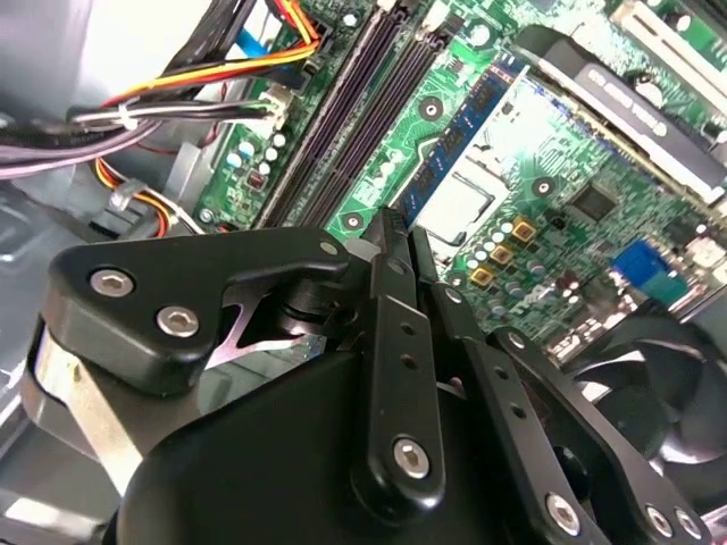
the spot at (149, 101) camera depth (cm): 17.6
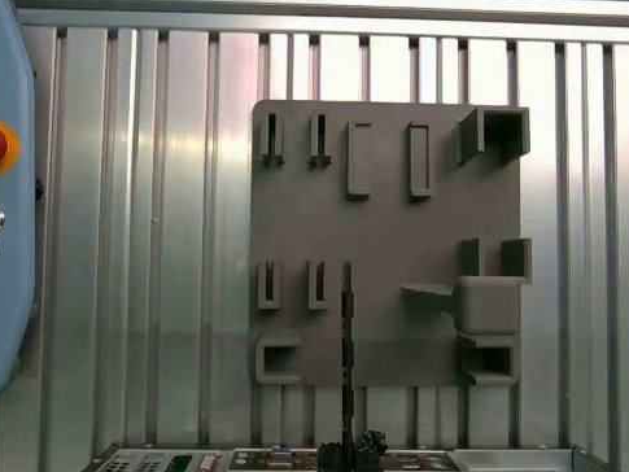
the fixture plate at (394, 193) camera depth (cm): 39.5
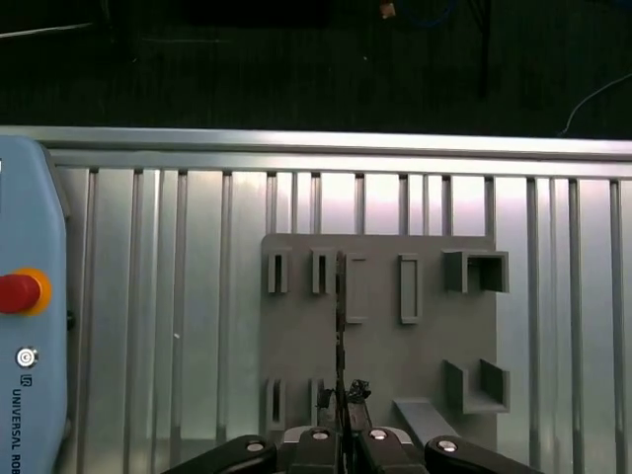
the grey fixture plate at (425, 346) camera depth (cm): 34.0
